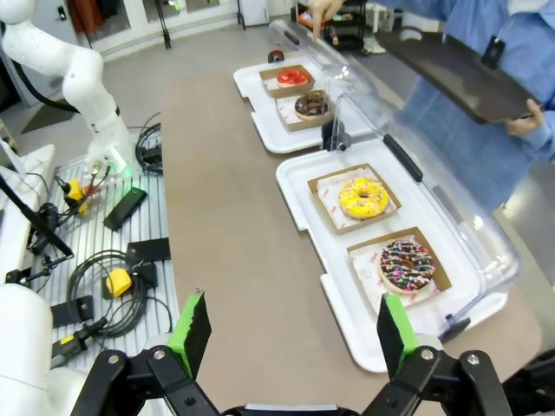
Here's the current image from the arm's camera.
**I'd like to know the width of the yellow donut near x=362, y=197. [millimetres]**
92

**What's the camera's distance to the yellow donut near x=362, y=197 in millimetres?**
595

